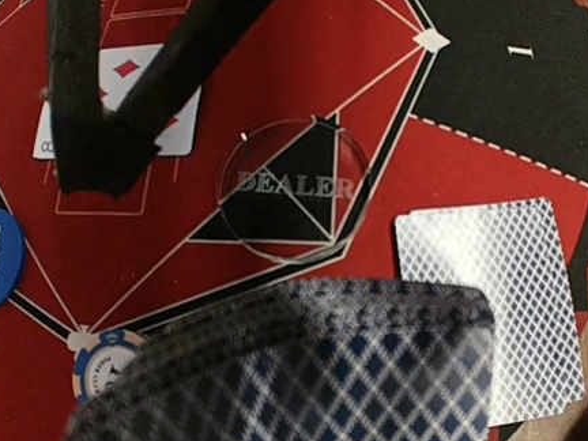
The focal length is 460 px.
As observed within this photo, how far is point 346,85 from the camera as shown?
7.69 inches

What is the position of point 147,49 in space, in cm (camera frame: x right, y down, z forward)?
(-7.4, -8.5, 21.1)

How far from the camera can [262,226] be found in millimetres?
177

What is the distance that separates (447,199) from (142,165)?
124mm

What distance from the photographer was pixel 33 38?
0.226 metres

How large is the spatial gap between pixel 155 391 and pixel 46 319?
0.548 ft

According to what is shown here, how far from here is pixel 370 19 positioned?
0.674 feet

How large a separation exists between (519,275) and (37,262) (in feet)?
0.671

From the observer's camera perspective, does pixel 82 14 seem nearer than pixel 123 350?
Yes

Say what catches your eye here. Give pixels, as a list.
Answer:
- clear dealer disc (291, 183)
- face-up card (173, 129)

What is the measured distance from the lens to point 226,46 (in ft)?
0.324

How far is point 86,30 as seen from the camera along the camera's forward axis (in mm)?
77

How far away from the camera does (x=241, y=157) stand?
0.615 ft

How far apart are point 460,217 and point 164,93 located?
0.124 m

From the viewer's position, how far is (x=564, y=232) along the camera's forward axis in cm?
16.7

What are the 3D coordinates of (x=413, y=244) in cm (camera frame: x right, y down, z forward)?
(4.5, 0.9, 16.9)

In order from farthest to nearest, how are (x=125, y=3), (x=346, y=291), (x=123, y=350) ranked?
(x=125, y=3), (x=123, y=350), (x=346, y=291)

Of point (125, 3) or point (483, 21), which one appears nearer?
point (483, 21)
